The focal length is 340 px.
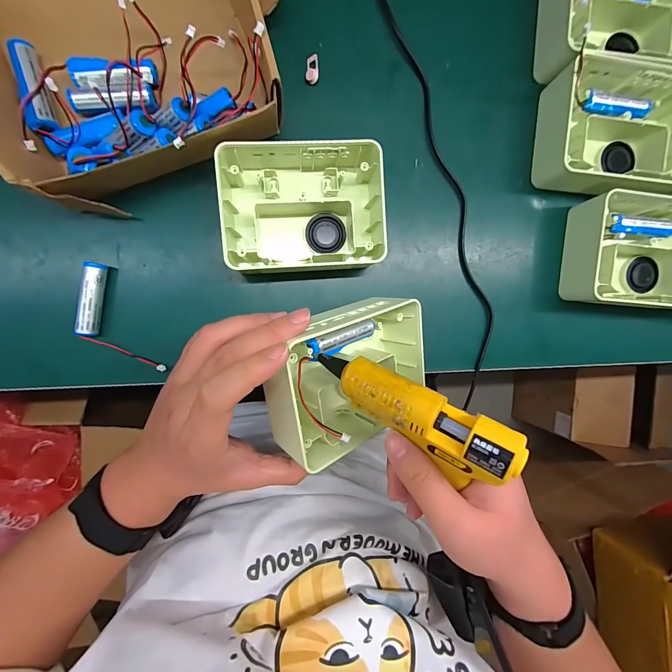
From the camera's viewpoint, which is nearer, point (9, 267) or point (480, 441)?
point (480, 441)

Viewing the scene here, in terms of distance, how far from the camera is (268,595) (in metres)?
0.27

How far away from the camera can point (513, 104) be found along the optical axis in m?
0.35

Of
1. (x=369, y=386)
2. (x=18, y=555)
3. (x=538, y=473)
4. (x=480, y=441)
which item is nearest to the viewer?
(x=480, y=441)

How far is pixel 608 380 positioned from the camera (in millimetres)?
886

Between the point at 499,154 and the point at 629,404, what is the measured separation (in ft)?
2.82

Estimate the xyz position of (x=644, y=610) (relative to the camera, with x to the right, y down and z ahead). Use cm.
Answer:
(59.9, 53.3, 65.5)

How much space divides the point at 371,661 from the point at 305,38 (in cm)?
51.3

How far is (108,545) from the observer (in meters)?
0.25

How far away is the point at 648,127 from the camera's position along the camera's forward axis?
33.4cm

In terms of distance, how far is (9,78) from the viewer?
281 millimetres

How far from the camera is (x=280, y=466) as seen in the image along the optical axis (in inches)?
10.36

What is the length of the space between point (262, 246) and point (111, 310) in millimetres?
159

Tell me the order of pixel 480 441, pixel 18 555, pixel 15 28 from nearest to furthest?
pixel 480 441
pixel 18 555
pixel 15 28

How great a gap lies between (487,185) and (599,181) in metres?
0.10

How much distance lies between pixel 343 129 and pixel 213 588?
0.44m

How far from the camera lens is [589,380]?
2.931ft

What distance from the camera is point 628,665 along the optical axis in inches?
27.49

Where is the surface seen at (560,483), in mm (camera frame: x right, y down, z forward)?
(650, 428, 976)

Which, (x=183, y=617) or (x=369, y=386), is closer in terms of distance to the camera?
(x=369, y=386)

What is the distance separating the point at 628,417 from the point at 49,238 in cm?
119.6

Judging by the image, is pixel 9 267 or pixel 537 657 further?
pixel 9 267

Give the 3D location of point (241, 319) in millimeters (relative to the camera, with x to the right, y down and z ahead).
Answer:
(-68, -12, 245)
